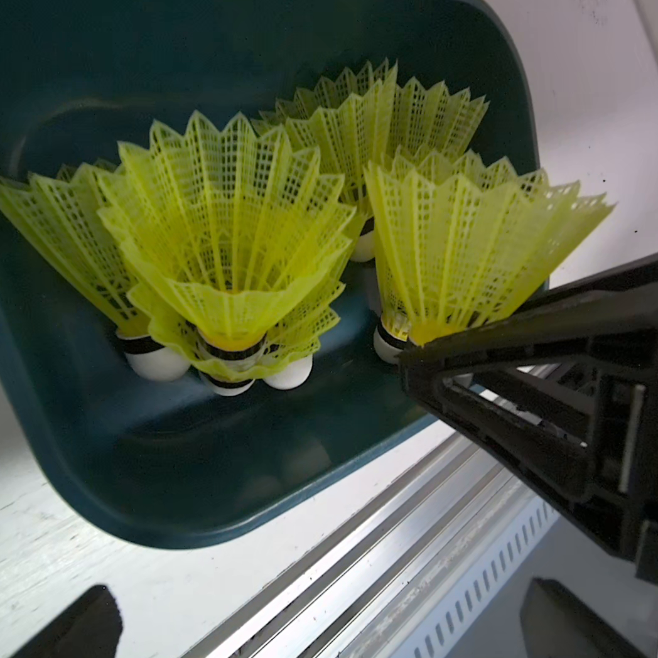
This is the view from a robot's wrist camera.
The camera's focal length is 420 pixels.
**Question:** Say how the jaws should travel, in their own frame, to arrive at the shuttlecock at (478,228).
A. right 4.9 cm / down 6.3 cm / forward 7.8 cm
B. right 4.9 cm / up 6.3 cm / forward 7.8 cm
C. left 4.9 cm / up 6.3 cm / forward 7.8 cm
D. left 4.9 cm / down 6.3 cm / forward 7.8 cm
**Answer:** B

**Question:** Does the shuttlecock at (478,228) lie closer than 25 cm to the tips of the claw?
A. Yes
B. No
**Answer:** A

